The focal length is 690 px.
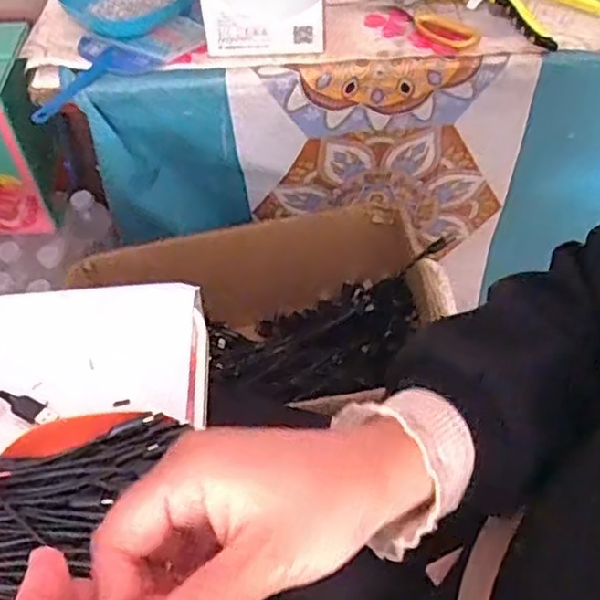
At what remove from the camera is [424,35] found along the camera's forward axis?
0.707 m

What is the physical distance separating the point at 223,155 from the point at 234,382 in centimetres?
25.4

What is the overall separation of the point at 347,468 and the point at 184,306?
0.291 m

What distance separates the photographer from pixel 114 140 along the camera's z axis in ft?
2.469

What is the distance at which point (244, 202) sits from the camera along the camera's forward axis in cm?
84.3

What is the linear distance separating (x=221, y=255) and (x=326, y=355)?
0.702 feet

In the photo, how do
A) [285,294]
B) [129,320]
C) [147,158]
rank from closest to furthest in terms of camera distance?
[129,320], [147,158], [285,294]

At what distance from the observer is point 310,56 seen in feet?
2.291

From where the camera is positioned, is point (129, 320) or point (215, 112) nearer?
point (129, 320)

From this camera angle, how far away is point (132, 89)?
2.285ft

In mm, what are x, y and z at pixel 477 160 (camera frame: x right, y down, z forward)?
(205, -164, 799)

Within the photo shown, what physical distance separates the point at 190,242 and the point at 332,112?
0.271 metres

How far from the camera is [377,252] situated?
89.2 cm

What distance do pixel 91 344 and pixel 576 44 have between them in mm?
551

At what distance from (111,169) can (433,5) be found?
1.304 feet

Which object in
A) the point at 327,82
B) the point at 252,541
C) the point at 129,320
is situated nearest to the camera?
the point at 252,541

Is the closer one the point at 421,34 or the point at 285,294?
the point at 421,34

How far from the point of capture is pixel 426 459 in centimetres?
29.3

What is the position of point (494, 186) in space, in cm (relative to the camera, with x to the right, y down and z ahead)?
(23.4, -13.8, 83.1)

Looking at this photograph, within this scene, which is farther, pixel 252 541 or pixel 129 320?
pixel 129 320

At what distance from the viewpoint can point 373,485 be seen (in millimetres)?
283

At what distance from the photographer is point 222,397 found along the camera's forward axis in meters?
0.757

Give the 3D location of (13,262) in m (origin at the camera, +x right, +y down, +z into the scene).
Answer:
(-0.397, -0.054, 0.961)
